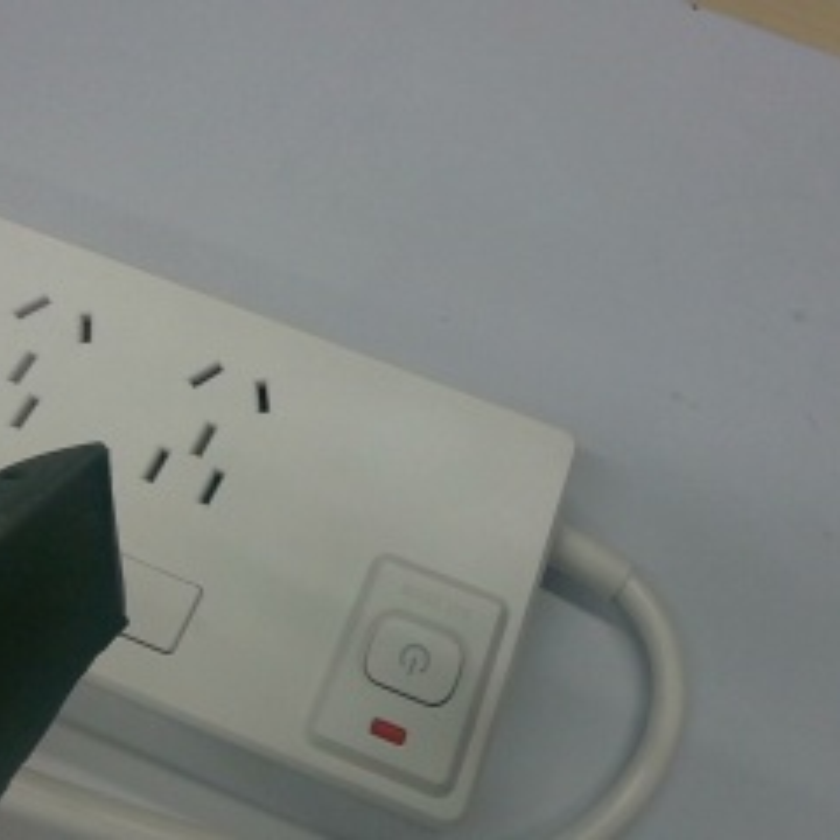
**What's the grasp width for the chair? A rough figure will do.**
not in frame

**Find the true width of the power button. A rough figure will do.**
2 cm

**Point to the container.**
no container visible

